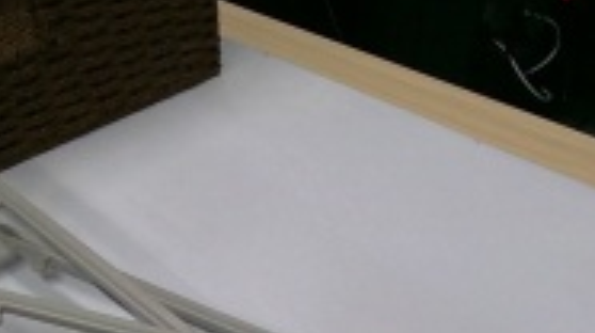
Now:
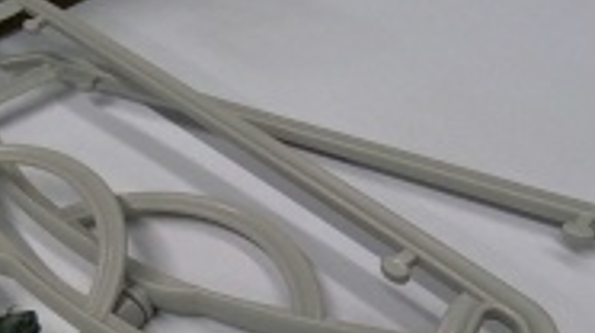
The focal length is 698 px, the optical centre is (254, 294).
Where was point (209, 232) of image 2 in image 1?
out of view
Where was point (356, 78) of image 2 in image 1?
[286, 269]
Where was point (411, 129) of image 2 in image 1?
[335, 328]
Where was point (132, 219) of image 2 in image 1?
out of view
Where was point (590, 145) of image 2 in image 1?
out of view
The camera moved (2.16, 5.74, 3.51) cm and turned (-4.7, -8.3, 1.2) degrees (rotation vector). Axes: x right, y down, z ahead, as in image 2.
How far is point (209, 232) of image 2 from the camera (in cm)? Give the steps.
In image 1: out of view, so can't triangulate
Depth ≈ 26.5 cm
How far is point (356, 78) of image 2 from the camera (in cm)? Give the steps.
In image 1: (286, 269)
Lens distortion: small
With the camera's turn undone = (286, 269) rotated by (4.7, 8.3, -1.2) degrees = (388, 209)
Parallax in y = 209 - 78 = 131 px
Pixels from centre = 209 - 294 = -85 px
Depth = (focal length * move down - pixels from centre * move ahead) / parallax = (698 * 5.74 - (-85) * 3.51) / 131 = (4006.52 - (-298.35)) / 131 = 4304.87 / 131 = 32.9 cm
